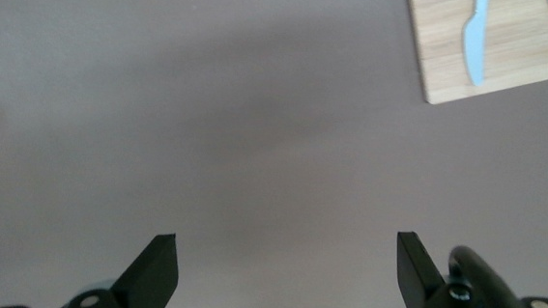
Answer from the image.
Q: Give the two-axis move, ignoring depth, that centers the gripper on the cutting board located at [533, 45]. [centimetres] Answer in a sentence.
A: For a straight-on approach to the cutting board, shift the end effector 26.6 cm right and 9.4 cm up.
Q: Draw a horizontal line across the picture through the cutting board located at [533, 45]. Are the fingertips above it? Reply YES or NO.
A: NO.
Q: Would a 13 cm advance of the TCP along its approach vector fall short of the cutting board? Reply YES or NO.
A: YES
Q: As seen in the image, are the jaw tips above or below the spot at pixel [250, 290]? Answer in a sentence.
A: The jaw tips appear above the spot at pixel [250, 290] in the image.
